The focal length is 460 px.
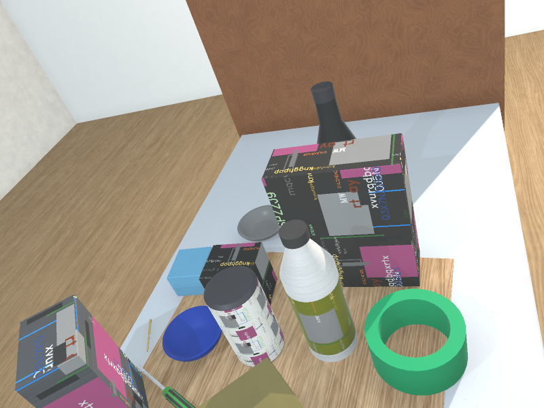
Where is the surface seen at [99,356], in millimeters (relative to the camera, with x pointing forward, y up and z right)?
(502, -167, -188)

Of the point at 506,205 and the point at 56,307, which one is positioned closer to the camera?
the point at 56,307

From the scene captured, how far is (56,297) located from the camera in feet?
7.03

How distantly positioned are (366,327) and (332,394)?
0.279ft

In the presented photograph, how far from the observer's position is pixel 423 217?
2.293 ft

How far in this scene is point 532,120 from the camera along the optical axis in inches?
83.24

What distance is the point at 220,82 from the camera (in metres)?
1.02

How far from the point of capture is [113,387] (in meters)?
0.50

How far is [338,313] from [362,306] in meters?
0.10

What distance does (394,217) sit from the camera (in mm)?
534

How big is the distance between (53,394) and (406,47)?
0.78 m

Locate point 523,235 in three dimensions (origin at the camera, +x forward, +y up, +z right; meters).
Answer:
(1.621, -0.111, 0.888)

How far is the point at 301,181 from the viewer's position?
53.2 cm

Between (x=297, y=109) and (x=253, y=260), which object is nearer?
(x=253, y=260)

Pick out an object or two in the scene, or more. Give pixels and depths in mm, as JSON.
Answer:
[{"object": "box", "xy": [74, 362], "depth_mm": 450}, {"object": "can", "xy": [244, 315], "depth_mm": 517}, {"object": "bowl", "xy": [258, 224], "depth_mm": 798}]

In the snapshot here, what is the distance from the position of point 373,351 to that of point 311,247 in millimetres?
136

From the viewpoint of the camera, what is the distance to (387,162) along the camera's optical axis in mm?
495
